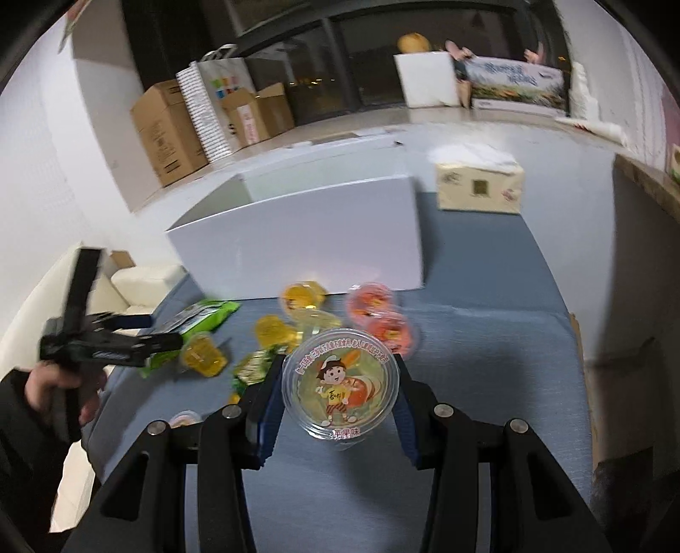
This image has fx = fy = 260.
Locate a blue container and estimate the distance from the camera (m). can't see any blue container
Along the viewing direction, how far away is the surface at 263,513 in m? 0.132m
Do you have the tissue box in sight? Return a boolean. true
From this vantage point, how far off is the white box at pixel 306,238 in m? 0.237m
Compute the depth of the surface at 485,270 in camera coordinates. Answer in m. 0.250m
